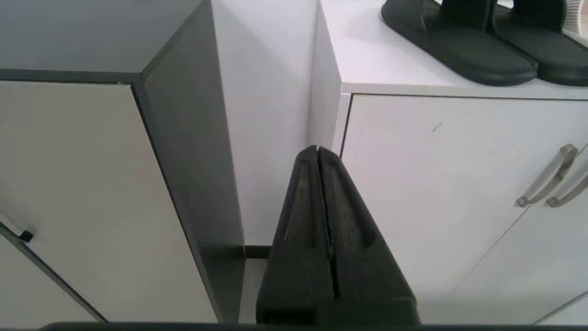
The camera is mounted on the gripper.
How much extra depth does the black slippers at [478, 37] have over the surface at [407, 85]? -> 4.2 centimeters.
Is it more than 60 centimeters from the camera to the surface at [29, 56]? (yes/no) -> No.
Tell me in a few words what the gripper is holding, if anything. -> Nothing, it's empty
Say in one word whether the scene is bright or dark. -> Bright
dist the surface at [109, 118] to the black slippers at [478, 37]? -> 32.7 centimeters.
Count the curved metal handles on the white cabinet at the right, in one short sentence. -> There are two curved metal handles.
